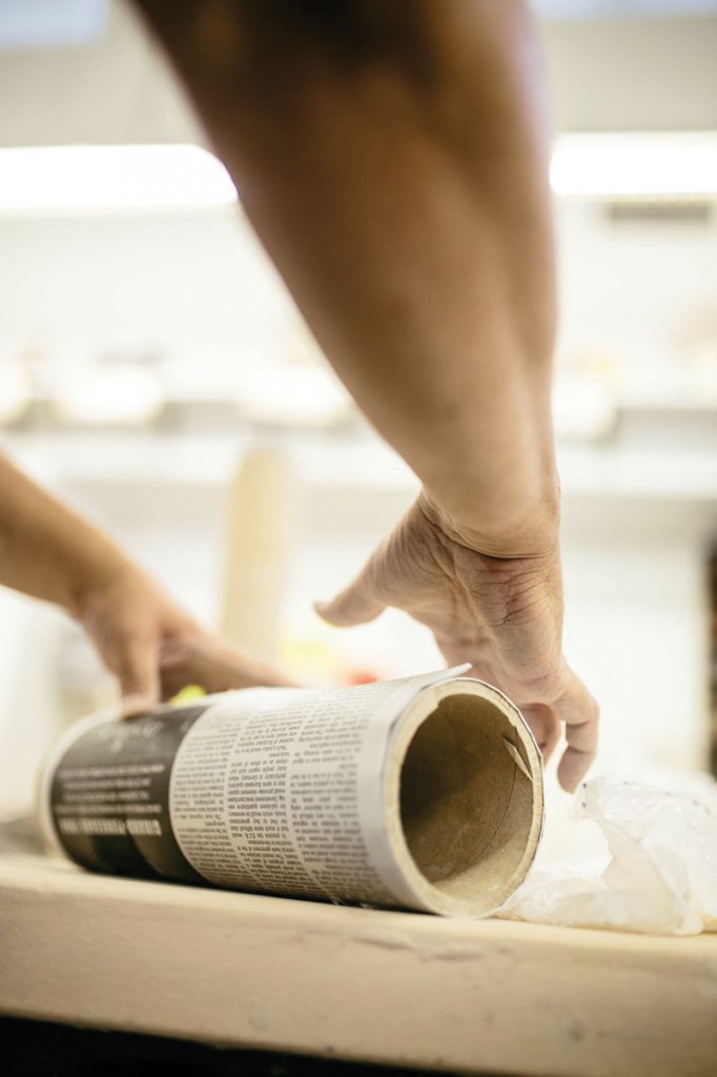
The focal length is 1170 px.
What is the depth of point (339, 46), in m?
0.34
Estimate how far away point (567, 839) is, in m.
0.59
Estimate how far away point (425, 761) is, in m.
0.54
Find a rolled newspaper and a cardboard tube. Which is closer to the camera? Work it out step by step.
Rolled newspaper: at (311, 795), depth ≈ 46.9 cm
Cardboard tube: at (464, 798), depth ≈ 51.8 cm
Depths: 46.9 < 51.8
Closer to the camera: rolled newspaper
